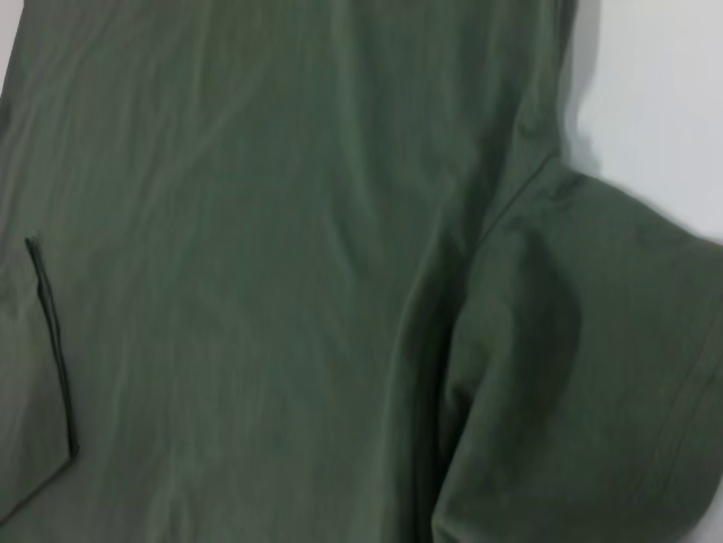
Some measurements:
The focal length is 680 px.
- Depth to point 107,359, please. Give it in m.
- 0.403 metres
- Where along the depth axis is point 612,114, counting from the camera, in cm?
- 24.4 centimetres
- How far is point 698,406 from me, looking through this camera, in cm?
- 20.2 centimetres
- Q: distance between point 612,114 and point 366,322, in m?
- 0.125 metres
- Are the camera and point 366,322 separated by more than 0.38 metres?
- no
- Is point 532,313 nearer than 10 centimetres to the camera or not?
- no
